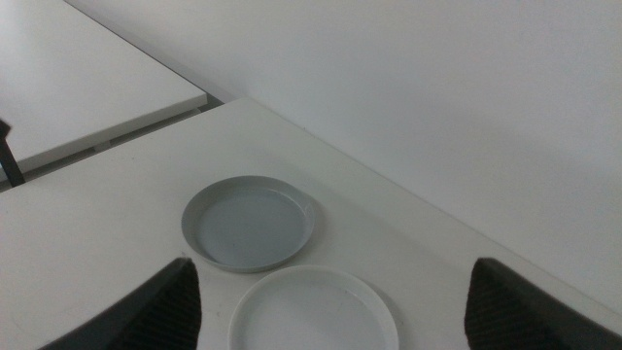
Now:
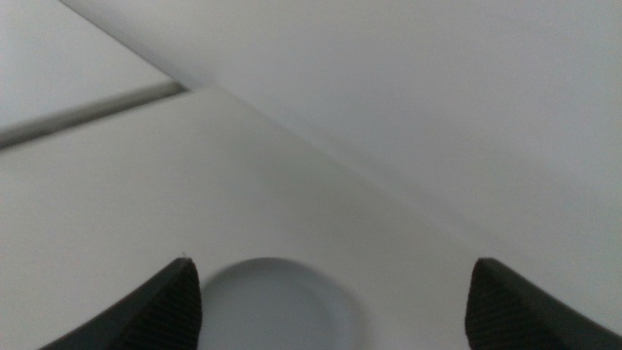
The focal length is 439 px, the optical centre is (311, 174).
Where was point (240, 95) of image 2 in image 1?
[270, 104]
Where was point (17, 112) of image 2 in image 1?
[63, 131]
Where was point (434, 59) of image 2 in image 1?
[463, 62]
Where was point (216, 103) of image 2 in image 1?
[247, 113]
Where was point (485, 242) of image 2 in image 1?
[523, 242]
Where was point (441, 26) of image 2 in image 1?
[469, 29]
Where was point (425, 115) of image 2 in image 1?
[456, 117]
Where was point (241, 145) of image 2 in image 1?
[274, 153]
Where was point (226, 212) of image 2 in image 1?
[263, 220]
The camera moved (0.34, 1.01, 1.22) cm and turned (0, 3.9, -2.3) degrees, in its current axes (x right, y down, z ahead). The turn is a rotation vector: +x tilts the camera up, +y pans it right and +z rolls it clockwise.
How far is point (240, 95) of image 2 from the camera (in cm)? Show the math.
Same point in image 1: (270, 104)
Lens distortion: small
Without the rotation = (270, 104) rotated by (0, -3.9, 2.3) degrees = (243, 101)
Disparity in y = 101 - 95 = 6 px, too small to triangulate
Depth ≈ 84.7 cm
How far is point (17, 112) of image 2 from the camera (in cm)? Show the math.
Same point in image 1: (63, 131)
Lens distortion: small
Without the rotation = (63, 131) rotated by (0, -3.9, 2.3) degrees = (24, 118)
Disparity in x = 24 - 17 = 7 px, too small to triangulate
Depth ≈ 70.6 cm
